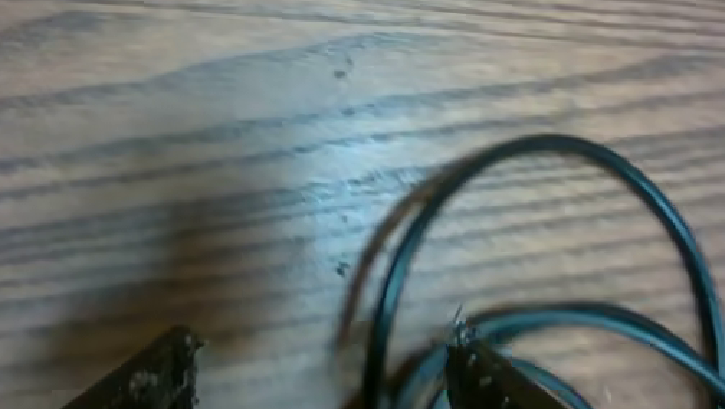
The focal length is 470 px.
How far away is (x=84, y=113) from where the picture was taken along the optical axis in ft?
0.378

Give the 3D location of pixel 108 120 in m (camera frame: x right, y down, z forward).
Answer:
(-0.066, -0.022, 0.117)

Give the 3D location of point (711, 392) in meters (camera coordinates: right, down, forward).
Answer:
(0.106, 0.057, 0.151)

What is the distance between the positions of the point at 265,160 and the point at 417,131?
0.045m

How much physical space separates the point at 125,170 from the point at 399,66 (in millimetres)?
81

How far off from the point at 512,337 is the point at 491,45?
8.7cm

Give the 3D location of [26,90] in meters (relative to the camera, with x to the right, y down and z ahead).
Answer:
(-0.086, -0.029, 0.112)

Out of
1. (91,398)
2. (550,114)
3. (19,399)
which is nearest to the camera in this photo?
(91,398)

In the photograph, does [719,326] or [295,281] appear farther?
[719,326]

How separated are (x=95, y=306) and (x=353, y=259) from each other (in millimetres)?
67

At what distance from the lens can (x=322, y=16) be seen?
13.1cm

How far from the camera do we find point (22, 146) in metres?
0.112

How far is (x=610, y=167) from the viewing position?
150 mm

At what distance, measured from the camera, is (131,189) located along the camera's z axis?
0.385 ft

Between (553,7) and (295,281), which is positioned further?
(553,7)

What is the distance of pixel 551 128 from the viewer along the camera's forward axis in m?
0.146

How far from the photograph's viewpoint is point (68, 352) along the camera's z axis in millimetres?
112

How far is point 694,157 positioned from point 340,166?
0.384 ft

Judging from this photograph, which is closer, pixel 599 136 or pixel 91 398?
pixel 91 398

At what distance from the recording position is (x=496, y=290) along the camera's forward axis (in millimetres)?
139

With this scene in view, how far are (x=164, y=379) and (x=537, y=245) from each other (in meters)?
0.109

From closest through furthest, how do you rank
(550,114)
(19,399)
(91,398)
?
(91,398), (19,399), (550,114)

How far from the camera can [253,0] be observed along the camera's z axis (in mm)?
127
